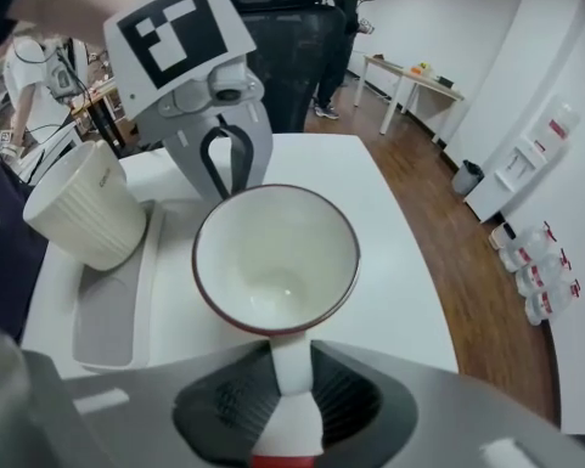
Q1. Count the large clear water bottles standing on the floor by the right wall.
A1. There are three large bottles on the floor there.

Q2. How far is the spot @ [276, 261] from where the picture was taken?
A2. 0.13 metres.

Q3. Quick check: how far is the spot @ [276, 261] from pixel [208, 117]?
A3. 0.13 metres.

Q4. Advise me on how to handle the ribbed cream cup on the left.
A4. Grip it gently around its sides and keep it steady, since it may be breakable.

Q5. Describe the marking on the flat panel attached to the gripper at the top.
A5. A black and white square marker pattern

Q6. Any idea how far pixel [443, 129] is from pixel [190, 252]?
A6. 3.05 metres.

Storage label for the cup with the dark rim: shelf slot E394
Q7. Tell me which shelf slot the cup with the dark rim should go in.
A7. It should go in shelf slot E394.

